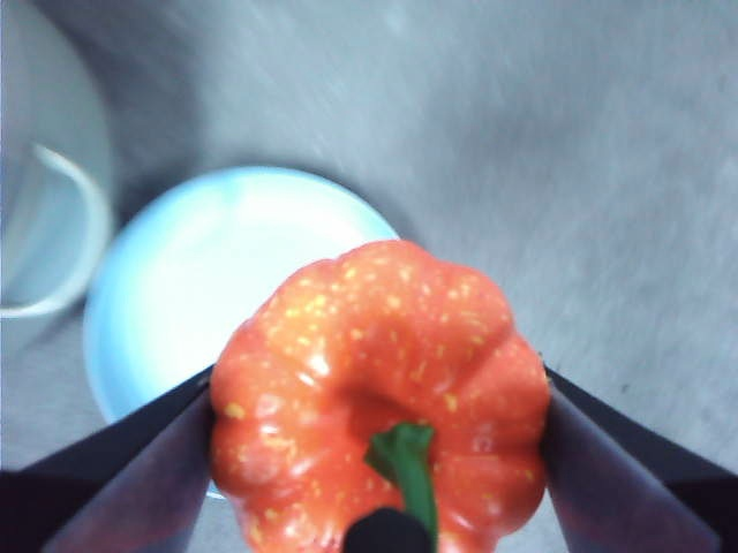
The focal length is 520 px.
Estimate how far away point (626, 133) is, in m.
0.381
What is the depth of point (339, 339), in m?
0.102
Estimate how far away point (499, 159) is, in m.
0.366
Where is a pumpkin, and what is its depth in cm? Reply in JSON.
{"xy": [382, 398], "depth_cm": 10.3}
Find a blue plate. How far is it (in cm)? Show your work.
Position in the image: (220, 287)
Opposite edges: (84, 350), (330, 180)
Size in pixels = √((330 − 84)² + (350 − 180)²) = 299 px
Physical size ≈ 17.6 cm
Distance = focal length × physical size ÷ size in pixels = 520 × 17.6 ÷ 299 = 30.6 cm
